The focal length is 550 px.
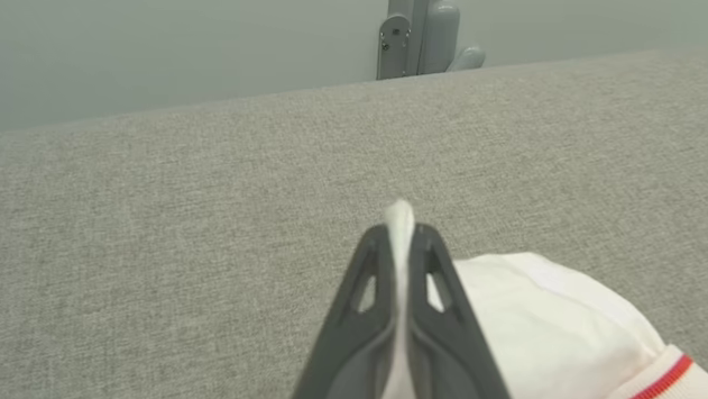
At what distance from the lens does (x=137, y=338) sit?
0.602 feet

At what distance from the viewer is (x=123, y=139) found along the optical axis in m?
0.272

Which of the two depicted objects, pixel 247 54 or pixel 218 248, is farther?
pixel 247 54

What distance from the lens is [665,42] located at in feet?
2.499

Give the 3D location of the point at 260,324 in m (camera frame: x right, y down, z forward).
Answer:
(-0.031, 0.043, 0.188)

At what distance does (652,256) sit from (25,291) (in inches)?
9.32

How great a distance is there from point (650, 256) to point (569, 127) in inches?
3.53

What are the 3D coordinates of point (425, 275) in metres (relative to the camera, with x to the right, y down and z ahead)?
(0.012, 0.012, 0.088)

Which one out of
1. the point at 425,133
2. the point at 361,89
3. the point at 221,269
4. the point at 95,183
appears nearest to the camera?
the point at 221,269

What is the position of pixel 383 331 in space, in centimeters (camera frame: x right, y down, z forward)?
(0.4, 1.9, 7.8)

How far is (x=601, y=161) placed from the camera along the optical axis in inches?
10.05

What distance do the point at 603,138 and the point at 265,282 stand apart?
0.183 metres

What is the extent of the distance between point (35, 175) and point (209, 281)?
0.104 metres

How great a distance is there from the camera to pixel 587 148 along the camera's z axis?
0.865ft

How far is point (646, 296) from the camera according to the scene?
19.9 cm

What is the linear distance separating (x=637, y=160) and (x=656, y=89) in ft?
0.272

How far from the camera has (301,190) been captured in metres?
0.236

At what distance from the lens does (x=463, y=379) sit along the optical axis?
0.070m

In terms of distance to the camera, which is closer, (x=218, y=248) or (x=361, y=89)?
(x=218, y=248)

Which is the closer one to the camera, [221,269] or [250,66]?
[221,269]

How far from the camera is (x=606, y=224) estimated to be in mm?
224

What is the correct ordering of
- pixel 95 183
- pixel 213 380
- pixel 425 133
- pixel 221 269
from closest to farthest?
pixel 213 380, pixel 221 269, pixel 95 183, pixel 425 133

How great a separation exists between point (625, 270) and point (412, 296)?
0.517 ft
